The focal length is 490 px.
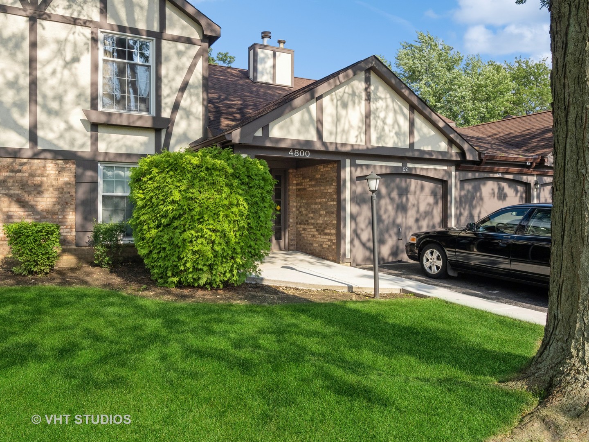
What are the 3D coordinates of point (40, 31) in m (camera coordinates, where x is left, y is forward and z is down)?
(5.59, 10.83, -4.17)

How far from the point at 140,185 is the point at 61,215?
133 inches

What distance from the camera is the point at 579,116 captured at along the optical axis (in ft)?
12.5

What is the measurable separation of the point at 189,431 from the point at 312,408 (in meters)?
0.95

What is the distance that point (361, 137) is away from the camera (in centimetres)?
1238

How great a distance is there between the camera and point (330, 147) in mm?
11859

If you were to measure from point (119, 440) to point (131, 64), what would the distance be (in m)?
10.3

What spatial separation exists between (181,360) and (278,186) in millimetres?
9782

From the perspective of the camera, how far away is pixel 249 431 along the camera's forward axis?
11.5ft

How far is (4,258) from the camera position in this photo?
34.4ft

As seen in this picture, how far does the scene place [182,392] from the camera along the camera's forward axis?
13.5 feet

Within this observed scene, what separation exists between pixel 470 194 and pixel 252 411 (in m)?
12.0

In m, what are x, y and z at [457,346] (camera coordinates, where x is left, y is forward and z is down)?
(-1.82, 5.50, 1.40)

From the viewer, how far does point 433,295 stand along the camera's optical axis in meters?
8.47

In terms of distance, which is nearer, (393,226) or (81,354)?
(81,354)

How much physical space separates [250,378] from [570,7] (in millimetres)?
4047

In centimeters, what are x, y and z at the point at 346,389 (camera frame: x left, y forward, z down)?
(-44, 414, 142)

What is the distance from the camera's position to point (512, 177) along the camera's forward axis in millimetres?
14852

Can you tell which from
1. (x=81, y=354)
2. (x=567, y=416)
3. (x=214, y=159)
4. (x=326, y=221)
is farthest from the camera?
(x=326, y=221)

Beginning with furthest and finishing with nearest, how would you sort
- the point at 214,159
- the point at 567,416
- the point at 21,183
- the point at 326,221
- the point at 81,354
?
the point at 326,221
the point at 21,183
the point at 214,159
the point at 81,354
the point at 567,416

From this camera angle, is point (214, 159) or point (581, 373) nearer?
point (581, 373)

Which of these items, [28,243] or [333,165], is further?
[333,165]

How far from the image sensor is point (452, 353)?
526cm
